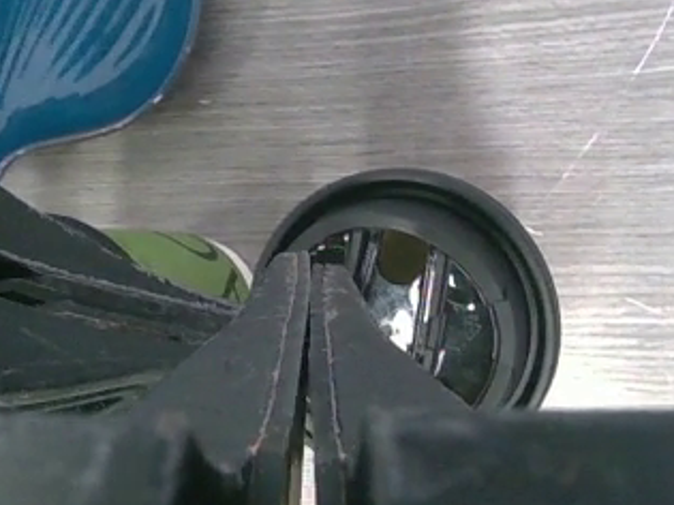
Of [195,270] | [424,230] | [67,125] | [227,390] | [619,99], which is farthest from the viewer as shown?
[67,125]

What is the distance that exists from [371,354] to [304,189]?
0.244 m

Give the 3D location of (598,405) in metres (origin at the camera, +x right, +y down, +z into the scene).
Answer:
(0.096, 0.056, 0.314)

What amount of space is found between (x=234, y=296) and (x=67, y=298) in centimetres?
18.3

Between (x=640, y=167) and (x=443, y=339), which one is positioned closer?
(x=443, y=339)

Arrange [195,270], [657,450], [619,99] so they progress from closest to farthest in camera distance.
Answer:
[657,450] → [619,99] → [195,270]

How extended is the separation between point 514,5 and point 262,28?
0.102 m

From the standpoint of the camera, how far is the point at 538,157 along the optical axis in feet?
1.019

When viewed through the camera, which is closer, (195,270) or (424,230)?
(424,230)

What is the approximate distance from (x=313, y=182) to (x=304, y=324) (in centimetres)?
23.1

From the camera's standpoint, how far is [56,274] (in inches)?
5.64

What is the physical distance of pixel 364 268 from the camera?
222mm

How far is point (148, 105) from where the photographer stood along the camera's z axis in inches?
12.77

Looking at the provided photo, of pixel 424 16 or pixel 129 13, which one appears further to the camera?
pixel 129 13

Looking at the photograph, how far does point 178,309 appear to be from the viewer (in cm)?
16.5

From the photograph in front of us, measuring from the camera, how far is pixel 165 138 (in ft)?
1.172

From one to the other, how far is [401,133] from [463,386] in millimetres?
135

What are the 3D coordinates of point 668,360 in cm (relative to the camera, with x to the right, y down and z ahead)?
(11.8, 3.8, 30.4)

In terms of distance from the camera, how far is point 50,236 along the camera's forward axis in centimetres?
14.8

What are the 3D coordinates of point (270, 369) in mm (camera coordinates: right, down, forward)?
(-7, 13, 94)

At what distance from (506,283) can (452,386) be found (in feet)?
0.098

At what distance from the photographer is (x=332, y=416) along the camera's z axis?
81 millimetres

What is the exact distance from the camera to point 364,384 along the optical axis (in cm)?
9.0
